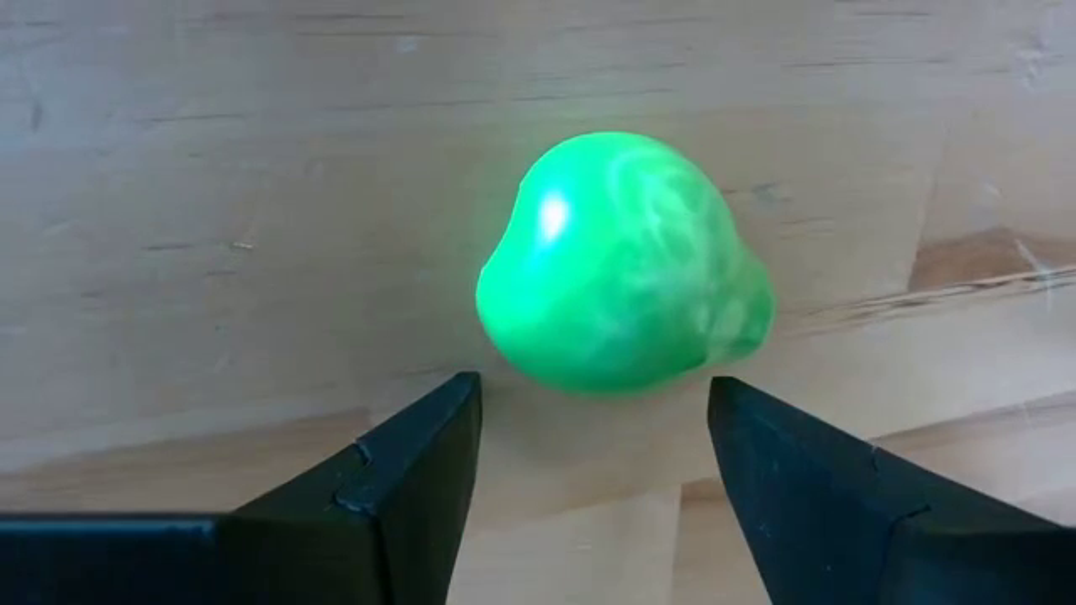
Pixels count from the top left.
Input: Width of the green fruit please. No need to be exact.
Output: 2 inches
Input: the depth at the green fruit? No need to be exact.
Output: 3 inches
